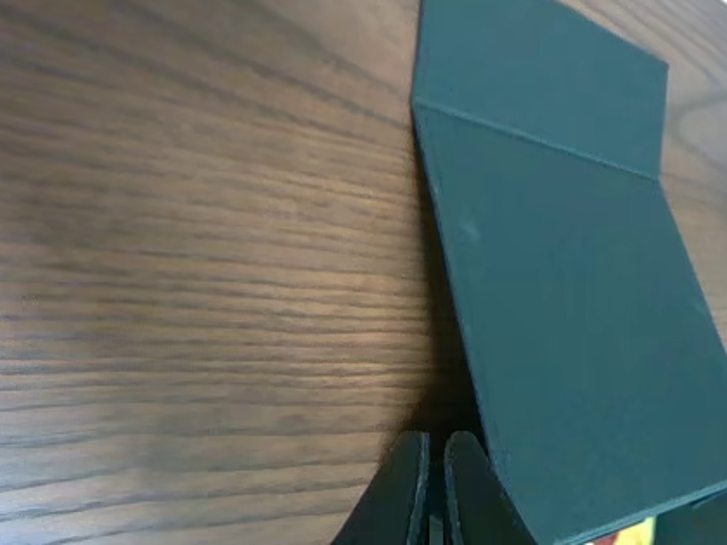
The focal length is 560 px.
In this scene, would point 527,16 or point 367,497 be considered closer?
point 367,497

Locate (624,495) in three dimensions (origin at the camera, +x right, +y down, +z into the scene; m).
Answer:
(0.103, 0.088, 0.212)

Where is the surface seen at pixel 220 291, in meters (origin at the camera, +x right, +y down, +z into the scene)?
(-0.049, 0.007, 0.205)

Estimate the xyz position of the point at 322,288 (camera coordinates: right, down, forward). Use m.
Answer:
(-0.015, 0.006, 0.226)

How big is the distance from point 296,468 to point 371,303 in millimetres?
71

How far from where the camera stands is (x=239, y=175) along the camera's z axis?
20.6cm

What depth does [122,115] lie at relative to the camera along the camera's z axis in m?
0.185

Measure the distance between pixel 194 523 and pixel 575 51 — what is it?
0.948ft

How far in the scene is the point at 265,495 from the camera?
0.719 ft

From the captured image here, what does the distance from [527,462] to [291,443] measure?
3.55 inches

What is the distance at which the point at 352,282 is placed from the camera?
23.3cm

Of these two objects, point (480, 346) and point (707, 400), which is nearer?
point (480, 346)

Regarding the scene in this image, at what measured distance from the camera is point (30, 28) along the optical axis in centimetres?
17.2

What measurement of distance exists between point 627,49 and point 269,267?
261 millimetres

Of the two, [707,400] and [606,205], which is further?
[606,205]

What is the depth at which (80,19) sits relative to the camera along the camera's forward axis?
17.8 cm

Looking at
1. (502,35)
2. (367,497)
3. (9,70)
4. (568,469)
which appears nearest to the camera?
(367,497)

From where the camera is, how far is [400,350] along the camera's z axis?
24.8cm

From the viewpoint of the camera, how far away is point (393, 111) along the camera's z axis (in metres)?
0.239

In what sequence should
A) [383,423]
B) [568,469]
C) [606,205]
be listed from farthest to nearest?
[606,205]
[383,423]
[568,469]

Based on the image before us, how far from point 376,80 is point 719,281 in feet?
1.090

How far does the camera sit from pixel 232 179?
0.672 feet

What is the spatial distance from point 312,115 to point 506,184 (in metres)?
0.095
